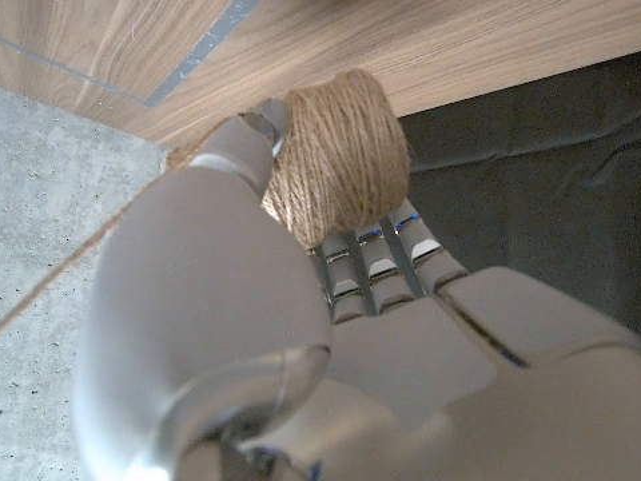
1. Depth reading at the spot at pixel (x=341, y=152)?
Seen from the camera, the spot at pixel (x=341, y=152) lies at a depth of 11.6cm.
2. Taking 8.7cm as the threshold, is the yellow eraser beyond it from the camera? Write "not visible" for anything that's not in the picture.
not visible
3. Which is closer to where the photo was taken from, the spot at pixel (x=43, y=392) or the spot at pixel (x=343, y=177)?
Comparing the spot at pixel (x=43, y=392) and the spot at pixel (x=343, y=177), the smaller distance from the camera belongs to the spot at pixel (x=343, y=177).
